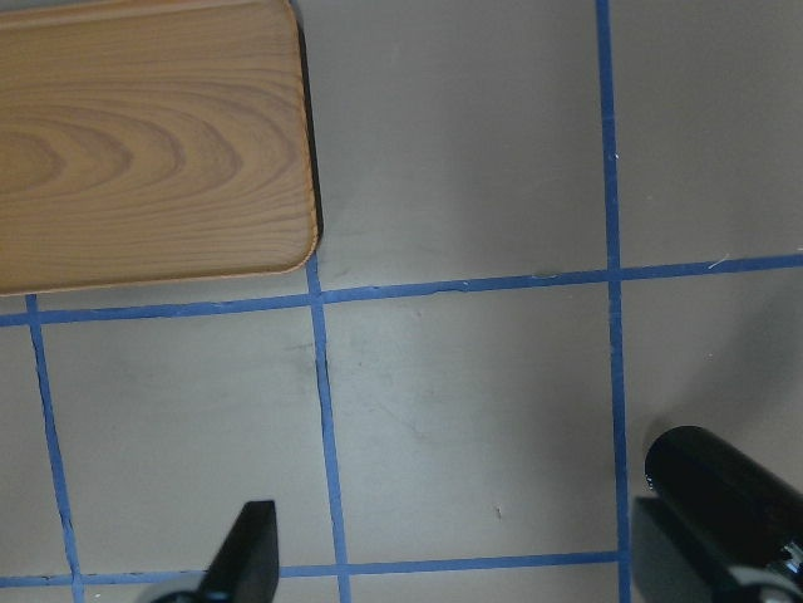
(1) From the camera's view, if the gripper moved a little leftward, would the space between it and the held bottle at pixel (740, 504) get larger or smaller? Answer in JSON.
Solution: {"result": "larger"}
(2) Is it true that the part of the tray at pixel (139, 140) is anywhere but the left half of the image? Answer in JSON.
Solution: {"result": "no"}
